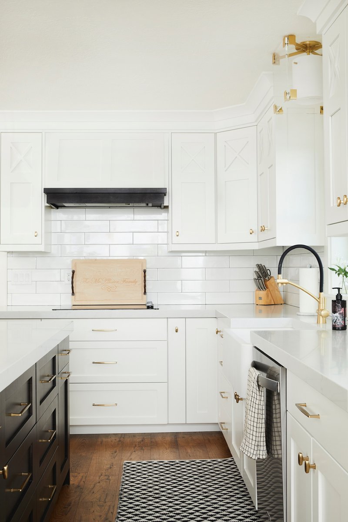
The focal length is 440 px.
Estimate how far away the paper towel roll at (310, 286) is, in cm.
286.9
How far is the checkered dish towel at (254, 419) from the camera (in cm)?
171.8
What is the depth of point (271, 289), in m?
3.670
